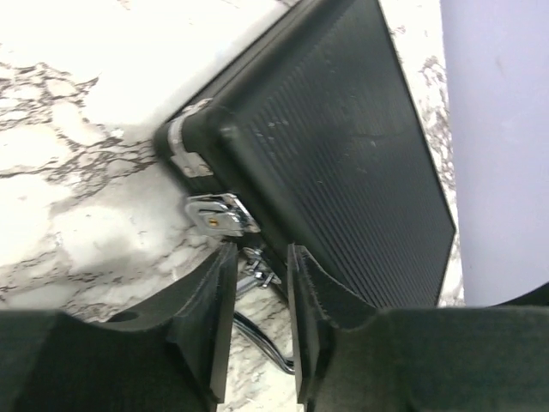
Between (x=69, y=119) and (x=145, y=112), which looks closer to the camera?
(x=69, y=119)

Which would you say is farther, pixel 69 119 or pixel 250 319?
pixel 250 319

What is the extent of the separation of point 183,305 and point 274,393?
0.210m

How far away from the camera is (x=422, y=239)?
1.017ft

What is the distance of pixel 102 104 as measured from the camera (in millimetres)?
167

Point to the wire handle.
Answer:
(257, 274)

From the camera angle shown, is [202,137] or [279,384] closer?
[202,137]

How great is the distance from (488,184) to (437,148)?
0.455 feet

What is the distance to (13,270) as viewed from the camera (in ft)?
0.459

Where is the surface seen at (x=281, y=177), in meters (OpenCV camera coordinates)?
(0.002, -0.016, 0.168)

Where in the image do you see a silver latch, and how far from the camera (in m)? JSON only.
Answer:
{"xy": [219, 215], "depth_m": 0.175}

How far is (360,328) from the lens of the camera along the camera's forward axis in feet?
0.126

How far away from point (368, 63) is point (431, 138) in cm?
33.9

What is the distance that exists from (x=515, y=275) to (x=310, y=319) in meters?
0.682

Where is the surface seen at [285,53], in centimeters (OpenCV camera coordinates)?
(0.4, -8.2, 17.6)

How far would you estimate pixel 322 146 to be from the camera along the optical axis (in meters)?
0.194

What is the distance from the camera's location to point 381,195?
0.815 feet

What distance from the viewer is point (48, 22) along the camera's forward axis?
151 millimetres

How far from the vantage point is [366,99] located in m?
0.235
